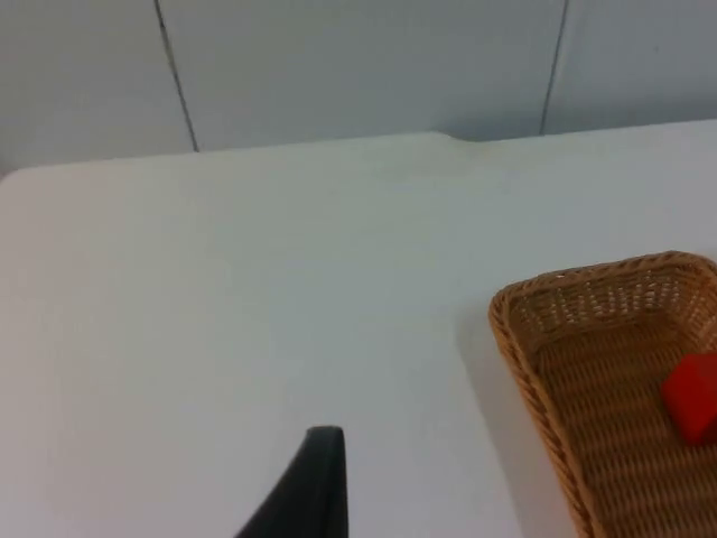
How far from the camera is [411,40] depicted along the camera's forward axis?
0.722 m

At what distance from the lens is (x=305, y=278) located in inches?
25.65

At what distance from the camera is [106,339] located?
607mm

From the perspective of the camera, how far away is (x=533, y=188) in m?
0.733

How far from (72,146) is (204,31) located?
0.209 metres

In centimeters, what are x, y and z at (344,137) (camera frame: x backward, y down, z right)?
(-80.1, -16.8, -2.1)

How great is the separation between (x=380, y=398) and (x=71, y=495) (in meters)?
0.241

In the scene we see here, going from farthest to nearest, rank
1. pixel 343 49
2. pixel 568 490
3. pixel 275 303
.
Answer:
pixel 343 49
pixel 275 303
pixel 568 490

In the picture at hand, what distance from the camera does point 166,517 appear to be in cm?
49.5

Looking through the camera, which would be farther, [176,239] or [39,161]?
[39,161]

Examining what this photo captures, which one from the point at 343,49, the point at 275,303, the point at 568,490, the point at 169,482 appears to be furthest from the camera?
the point at 343,49

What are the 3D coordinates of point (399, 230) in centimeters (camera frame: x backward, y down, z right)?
(-69.3, -5.2, 3.7)

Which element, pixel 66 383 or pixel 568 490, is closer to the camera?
pixel 568 490

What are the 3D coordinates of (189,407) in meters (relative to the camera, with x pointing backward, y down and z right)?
(-0.557, 0.102, -0.140)

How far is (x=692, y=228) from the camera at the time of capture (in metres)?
0.686

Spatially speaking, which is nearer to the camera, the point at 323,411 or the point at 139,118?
the point at 323,411

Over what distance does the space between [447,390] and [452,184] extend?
0.869 feet

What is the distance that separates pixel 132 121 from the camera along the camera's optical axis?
29.79 inches

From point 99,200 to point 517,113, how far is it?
0.478 meters

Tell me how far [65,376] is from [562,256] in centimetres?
46.1

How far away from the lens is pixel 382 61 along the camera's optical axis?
73.5cm

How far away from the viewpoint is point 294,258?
26.39 inches

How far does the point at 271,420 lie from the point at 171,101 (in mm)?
386
